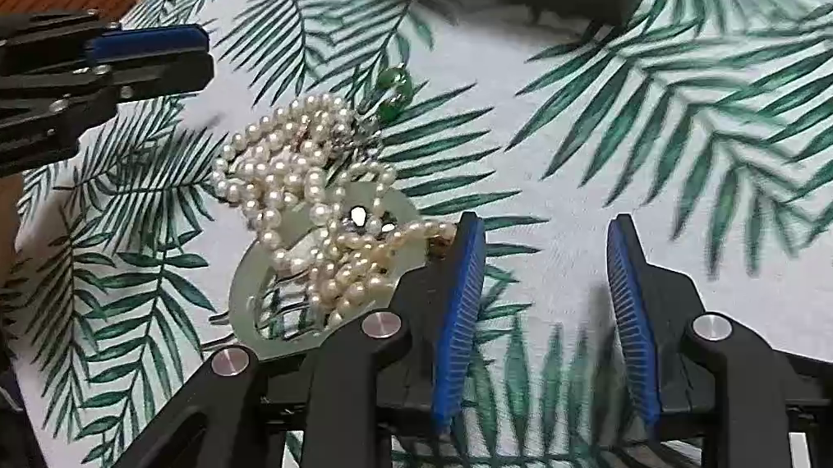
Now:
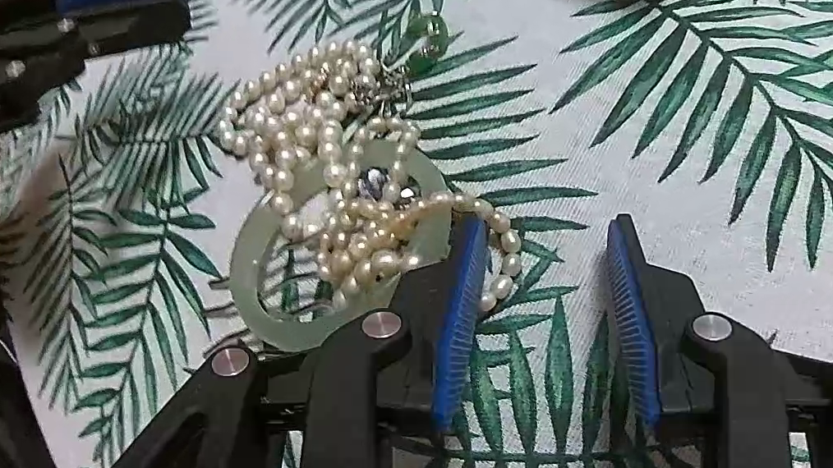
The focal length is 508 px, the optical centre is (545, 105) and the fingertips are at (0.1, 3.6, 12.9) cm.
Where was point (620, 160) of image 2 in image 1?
[569, 189]
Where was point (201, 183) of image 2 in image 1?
[194, 226]
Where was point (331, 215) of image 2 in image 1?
[318, 251]
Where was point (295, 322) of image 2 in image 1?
[288, 343]
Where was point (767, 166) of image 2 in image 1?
[707, 185]
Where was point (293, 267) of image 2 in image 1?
[281, 302]
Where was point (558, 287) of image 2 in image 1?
[514, 305]
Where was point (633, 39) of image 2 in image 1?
[581, 78]
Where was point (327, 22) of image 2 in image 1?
[305, 77]
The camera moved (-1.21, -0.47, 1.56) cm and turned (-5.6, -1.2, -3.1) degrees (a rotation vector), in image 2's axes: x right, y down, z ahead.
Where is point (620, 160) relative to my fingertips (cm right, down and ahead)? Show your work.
Match in image 1: (569, 189)
Lens distortion: small
Without the rotation = (569, 189) rotated by (5.6, 1.2, 3.1) degrees = (576, 140)
Shift in x = 576 - 620 = -44 px
Pixels from centre = 576 - 545 = 31 px
Depth = (focal length * move right - pixels from centre * move ahead) / shift = (508 * (-1.21) - 31 * 1.56) / (-44) = (-614.68 - 48.36) / (-44) = -663.04 / (-44) = 15.1 cm
Right of the camera = (x - centre x) * depth / focal length = (620 - 545) * 15.1 / 508 = 2.2 cm
Down from the camera = (y - centre y) * depth / focal length = (160 - 105) * 15.1 / 508 = 1.6 cm
Offset = (right, down, depth) - fingertips = (2.2, 1.6, 15.1) - (0.1, 3.6, 12.9) = (2.1, -2.0, 2.2) cm
Is that point where the fingertips would close? no
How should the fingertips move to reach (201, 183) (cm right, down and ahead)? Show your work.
Match in image 1: (194, 226)
Lens distortion: too large to triangulate
Estimated depth ≈ 16.3 cm
Right of the camera ≈ -13.4 cm
Down from the camera ≈ 3.0 cm
Offset = (right, down, depth) - fingertips = (-13.4, 3.0, 16.3) - (0.1, 3.6, 12.9) = (-13.5, -0.6, 3.4) cm
Is that point where the fingertips would close? no
